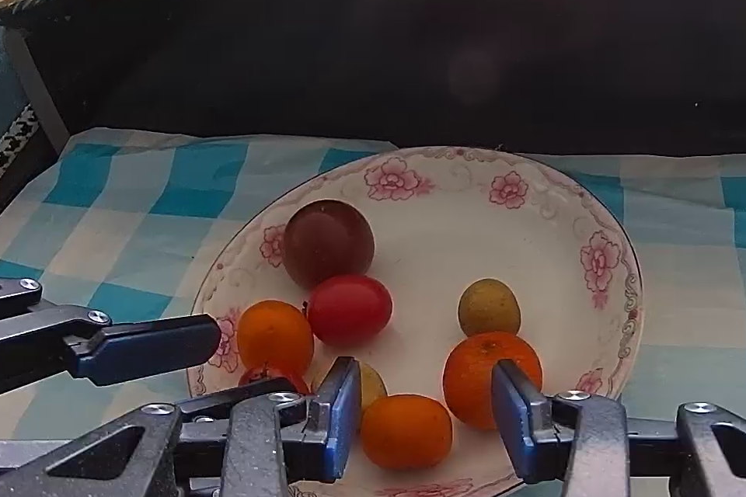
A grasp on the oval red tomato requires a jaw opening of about three centimetres.
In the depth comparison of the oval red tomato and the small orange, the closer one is the small orange.
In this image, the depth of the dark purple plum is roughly twenty-four centimetres.
